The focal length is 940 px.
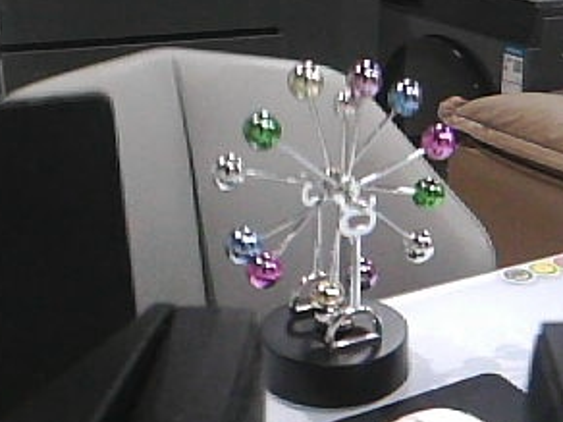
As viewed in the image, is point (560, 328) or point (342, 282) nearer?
point (560, 328)

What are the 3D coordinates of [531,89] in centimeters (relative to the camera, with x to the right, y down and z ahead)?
(48.7, -23.7, 180.0)

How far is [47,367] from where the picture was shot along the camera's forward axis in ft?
1.86

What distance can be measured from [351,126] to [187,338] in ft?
1.84

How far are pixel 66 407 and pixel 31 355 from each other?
491 millimetres

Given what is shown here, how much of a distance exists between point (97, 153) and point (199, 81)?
0.36 metres

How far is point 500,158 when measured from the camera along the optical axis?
159.1 centimetres

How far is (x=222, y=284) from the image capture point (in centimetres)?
91.0

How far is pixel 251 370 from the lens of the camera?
0.346ft

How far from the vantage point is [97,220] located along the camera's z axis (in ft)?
1.85

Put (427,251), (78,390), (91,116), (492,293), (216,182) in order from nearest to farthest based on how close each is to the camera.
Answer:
(78,390) < (91,116) < (216,182) < (427,251) < (492,293)

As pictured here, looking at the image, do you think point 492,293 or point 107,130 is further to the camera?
point 492,293

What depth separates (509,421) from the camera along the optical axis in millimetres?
599

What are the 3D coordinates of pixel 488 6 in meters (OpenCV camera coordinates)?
(0.422, -0.418, 1.884)

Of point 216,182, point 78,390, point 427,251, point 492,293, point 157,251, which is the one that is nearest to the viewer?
point 78,390

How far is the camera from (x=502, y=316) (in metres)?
0.73

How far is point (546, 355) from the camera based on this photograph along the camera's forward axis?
0.335ft

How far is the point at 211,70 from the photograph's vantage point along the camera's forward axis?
91.2cm

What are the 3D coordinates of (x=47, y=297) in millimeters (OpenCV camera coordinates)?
(-130, 48, 559)

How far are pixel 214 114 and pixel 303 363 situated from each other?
0.35 metres

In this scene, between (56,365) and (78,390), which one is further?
(56,365)

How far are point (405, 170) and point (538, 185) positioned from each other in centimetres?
70.2

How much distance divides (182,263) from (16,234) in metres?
0.35
